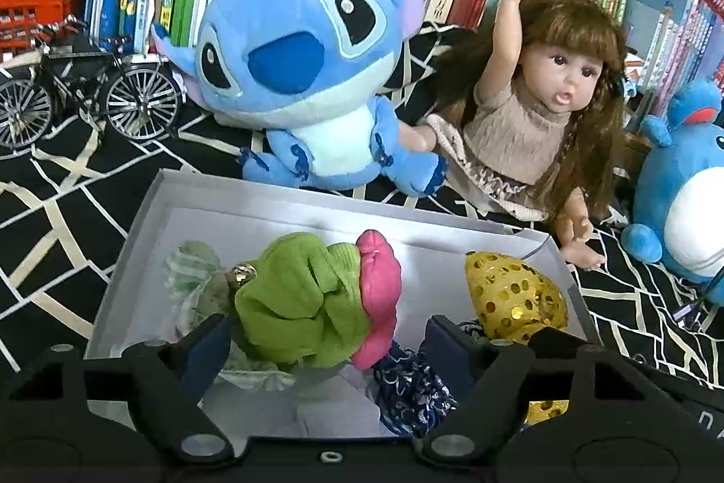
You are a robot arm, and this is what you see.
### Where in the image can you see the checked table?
I'd need a view that shows the checked table, and this one doesn't.

### i need the depth for the white box at <150, 224>
No need to be exact. Tell me briefly.
The white box at <150, 224> sits about 24 cm away.

### Point to the model bicycle.
<83, 93>

### Locate the blue Stitch plush and estimate the distance from the camera (cm).
<299, 76>, 25 cm

### Give a pixel on a long-haired doll, and its distance along the optical axis in cm.
<544, 110>, 32 cm

